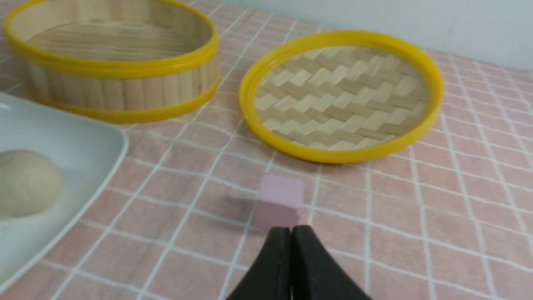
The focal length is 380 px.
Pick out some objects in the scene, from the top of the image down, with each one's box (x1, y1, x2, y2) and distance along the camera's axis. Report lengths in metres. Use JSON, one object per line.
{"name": "round bamboo steamer basket", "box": [5, 0, 220, 123], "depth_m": 0.444}
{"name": "round bamboo steamer basket", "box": [240, 30, 443, 163], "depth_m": 0.449}
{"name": "white tray", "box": [0, 93, 128, 294], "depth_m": 0.331}
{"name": "beige dough ball", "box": [0, 150, 63, 217], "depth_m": 0.260}
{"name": "pink block", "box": [254, 174, 305, 231], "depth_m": 0.282}

